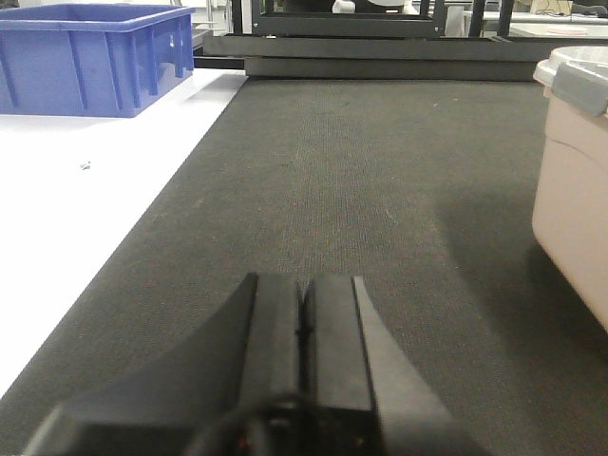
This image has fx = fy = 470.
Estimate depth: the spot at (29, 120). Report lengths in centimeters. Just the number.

79.2

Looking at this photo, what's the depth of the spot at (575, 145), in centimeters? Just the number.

30.4

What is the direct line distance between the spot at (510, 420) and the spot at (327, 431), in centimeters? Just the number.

22.1

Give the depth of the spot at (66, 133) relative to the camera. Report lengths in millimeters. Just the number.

736

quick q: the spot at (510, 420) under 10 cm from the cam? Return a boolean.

false

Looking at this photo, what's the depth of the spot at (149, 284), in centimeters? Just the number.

34.5

